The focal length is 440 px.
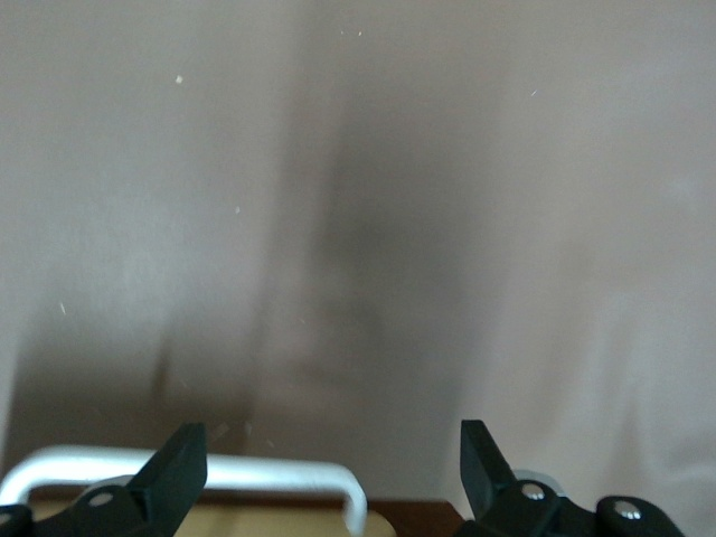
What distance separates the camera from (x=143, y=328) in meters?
0.33

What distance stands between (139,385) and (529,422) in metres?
0.36

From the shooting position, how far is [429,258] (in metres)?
0.39

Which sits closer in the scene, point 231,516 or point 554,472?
point 231,516

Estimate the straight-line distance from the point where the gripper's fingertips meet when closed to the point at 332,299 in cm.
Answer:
21.2

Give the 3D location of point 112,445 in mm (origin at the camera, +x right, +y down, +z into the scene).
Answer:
(-194, 134, 334)

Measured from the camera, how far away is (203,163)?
333 millimetres

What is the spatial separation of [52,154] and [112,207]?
5.2 cm

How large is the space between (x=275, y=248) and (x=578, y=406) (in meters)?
0.35

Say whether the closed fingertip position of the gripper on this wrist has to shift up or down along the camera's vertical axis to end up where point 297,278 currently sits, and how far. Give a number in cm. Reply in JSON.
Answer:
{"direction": "up", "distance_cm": 5.8}

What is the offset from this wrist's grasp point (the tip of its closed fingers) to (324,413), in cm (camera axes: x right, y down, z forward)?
(-2.2, 6.0, 21.5)

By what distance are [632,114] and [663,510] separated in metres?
0.45

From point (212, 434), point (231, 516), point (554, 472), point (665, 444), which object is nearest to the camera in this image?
point (231, 516)

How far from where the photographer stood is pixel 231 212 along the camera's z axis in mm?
342

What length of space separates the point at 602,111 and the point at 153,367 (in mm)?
474

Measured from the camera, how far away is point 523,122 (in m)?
0.40

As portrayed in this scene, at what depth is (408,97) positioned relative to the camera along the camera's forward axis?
1.220 feet

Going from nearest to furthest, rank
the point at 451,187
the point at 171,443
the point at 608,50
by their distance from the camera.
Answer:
1. the point at 171,443
2. the point at 451,187
3. the point at 608,50

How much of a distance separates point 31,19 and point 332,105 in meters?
0.21

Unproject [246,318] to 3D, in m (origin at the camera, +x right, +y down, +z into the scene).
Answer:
(-0.094, 0.037, 0.353)

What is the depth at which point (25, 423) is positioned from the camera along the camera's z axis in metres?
0.32

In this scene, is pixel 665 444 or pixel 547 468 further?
pixel 665 444

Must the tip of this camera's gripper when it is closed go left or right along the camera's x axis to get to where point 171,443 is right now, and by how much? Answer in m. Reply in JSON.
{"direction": "left", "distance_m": 0.049}

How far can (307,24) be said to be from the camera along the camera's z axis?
34.3 cm

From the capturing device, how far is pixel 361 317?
1.247 ft

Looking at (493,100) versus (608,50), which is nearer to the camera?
(493,100)

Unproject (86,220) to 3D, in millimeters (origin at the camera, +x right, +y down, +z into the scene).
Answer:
(-201, -38, 315)
